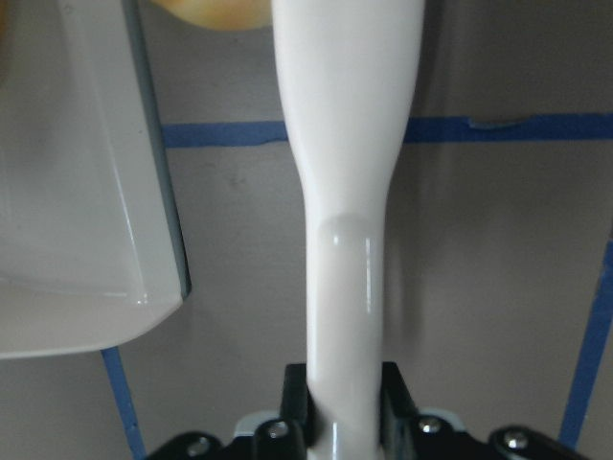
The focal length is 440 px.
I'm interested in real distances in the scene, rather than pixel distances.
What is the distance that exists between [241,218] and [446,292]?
97mm

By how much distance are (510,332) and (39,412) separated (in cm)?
27.0

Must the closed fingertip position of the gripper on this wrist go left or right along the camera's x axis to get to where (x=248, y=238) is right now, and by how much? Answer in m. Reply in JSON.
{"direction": "left", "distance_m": 0.039}

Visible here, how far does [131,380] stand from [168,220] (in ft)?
0.345

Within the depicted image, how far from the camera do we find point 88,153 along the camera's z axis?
0.191 metres

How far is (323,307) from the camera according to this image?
139mm

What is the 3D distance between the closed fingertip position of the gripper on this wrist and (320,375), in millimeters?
25

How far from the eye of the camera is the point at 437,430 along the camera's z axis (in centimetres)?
11.1

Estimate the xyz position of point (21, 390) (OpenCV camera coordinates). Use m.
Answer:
(-0.172, 0.097, 0.260)

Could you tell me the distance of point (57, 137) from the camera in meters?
0.189

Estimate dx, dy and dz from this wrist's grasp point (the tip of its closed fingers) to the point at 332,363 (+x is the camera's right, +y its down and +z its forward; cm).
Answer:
(-0.4, -1.7, -2.1)

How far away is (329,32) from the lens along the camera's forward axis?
0.124 meters

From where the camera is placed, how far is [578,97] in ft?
0.518

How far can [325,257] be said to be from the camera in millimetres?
137

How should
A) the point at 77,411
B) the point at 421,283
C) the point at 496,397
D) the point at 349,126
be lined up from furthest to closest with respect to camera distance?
1. the point at 77,411
2. the point at 496,397
3. the point at 421,283
4. the point at 349,126

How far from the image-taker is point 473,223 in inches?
7.18

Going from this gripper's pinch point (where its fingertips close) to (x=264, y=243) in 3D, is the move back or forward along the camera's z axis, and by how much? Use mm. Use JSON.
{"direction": "forward", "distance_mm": 39}

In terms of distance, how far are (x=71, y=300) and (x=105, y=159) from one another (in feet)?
0.264

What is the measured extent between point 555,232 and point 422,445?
115 millimetres

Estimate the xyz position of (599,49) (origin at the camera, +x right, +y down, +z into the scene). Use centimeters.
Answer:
(9.8, -6.1, 15.0)

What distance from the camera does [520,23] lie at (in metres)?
0.150

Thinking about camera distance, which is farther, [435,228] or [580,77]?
[435,228]

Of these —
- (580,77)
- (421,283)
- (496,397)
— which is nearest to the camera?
(580,77)

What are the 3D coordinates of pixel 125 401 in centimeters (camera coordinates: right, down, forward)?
(-10.6, 9.9, 25.2)

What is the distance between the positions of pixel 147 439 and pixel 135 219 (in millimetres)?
144

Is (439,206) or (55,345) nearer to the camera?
(439,206)

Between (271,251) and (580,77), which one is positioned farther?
(271,251)
